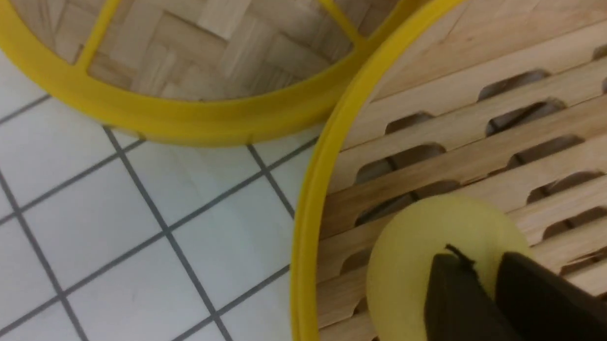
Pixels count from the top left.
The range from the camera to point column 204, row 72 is 18.6 centimeters.
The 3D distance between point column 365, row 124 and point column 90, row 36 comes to 12.2 centimeters.
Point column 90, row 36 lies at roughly 18.8 centimeters from the camera.
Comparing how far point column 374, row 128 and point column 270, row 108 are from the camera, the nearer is point column 374, row 128.
